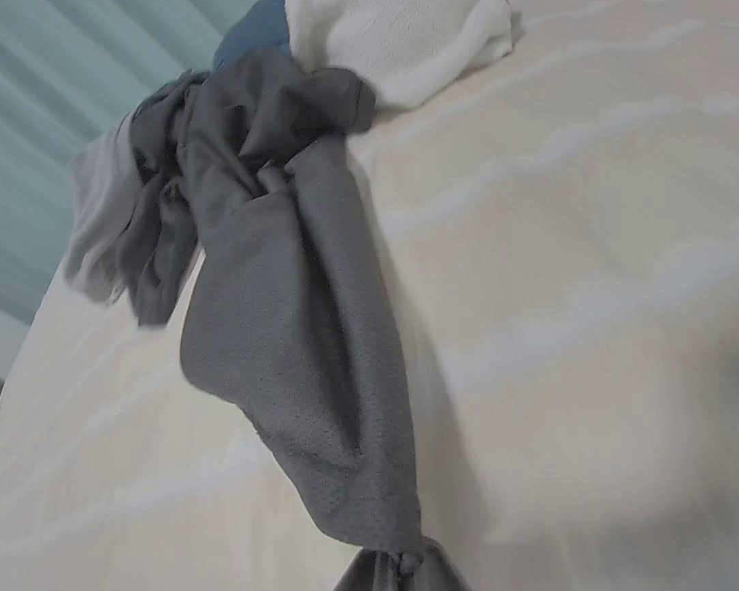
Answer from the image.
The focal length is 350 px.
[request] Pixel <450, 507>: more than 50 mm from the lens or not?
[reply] yep
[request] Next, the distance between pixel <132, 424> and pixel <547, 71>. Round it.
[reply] 33 cm
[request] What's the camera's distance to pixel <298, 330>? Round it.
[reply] 11 cm
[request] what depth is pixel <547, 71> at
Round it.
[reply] 17 cm
